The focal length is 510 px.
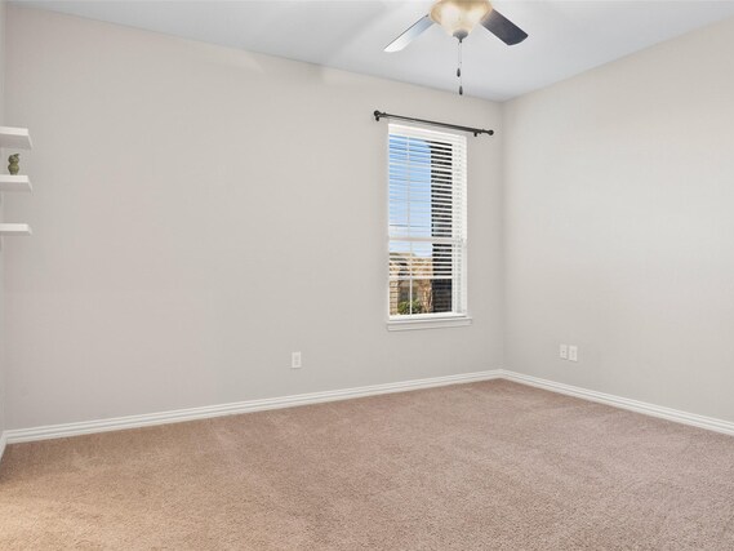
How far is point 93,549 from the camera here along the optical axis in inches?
71.9

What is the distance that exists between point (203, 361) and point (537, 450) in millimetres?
2225

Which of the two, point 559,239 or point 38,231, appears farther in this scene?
point 559,239

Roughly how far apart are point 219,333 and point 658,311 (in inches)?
123

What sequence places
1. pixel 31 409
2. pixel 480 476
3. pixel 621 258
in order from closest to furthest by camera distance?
1. pixel 480 476
2. pixel 31 409
3. pixel 621 258

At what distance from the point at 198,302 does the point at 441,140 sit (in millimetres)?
2613

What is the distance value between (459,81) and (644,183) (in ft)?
5.42

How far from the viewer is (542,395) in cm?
425

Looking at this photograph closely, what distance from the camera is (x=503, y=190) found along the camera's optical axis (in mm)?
4942

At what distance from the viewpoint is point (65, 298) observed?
3.12 m

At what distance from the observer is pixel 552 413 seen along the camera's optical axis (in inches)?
146

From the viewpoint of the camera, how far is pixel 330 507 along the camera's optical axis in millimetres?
2179

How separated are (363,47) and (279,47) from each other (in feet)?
1.98

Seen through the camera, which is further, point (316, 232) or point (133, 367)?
point (316, 232)

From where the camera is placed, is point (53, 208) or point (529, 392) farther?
point (529, 392)

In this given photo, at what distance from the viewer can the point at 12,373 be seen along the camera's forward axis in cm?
297

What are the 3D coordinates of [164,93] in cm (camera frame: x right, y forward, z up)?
(-137, 341, 123)

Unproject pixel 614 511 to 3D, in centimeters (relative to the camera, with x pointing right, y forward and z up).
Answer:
(104, 218, -99)

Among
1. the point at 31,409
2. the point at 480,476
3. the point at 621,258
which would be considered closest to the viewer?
the point at 480,476

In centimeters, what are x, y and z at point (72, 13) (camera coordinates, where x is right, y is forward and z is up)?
(-183, 312, 163)

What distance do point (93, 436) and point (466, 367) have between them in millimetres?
3096

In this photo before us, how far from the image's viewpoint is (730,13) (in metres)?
3.25

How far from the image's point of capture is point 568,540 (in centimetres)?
194
